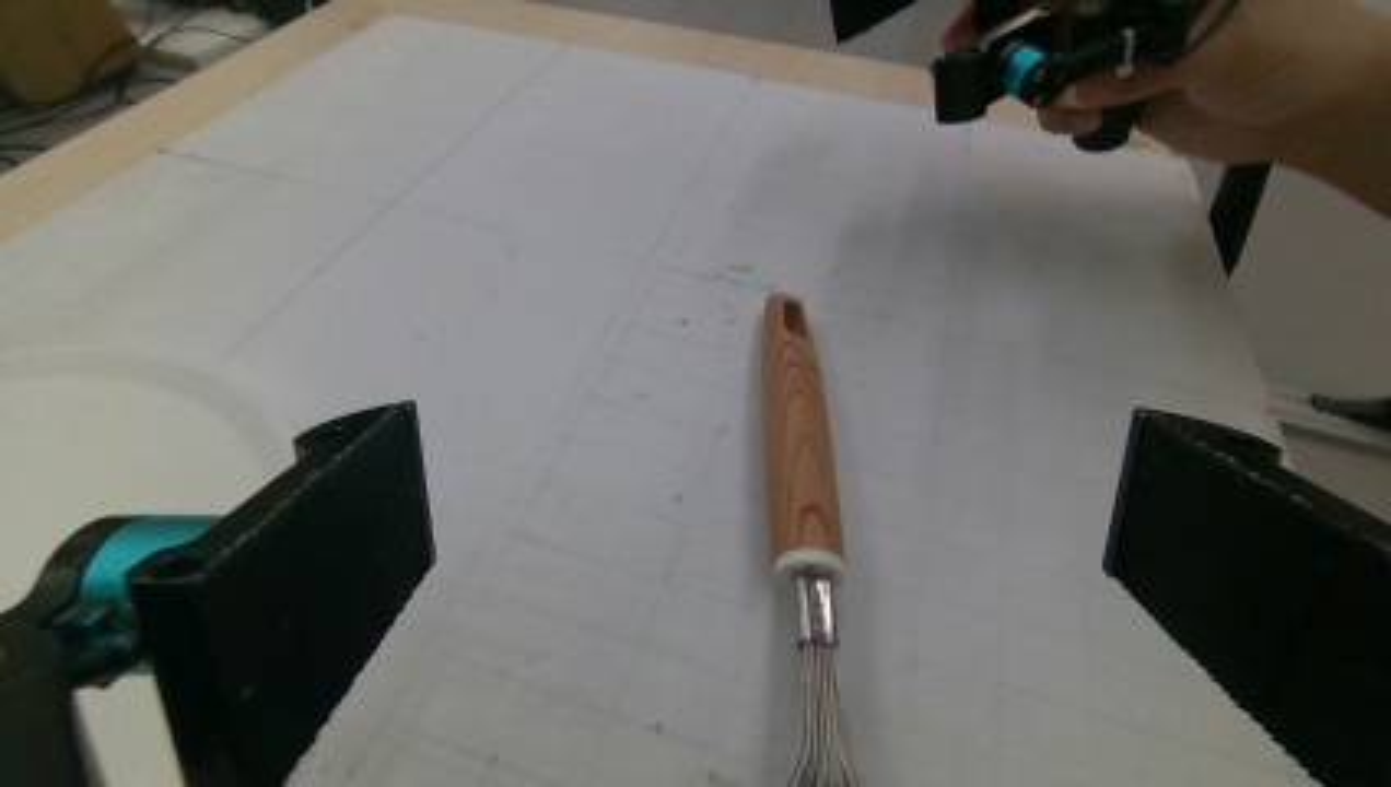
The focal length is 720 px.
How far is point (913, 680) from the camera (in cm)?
18.9
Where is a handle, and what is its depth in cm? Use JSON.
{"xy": [805, 500], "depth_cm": 20.1}
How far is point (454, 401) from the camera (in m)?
0.248
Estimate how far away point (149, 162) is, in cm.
34.1
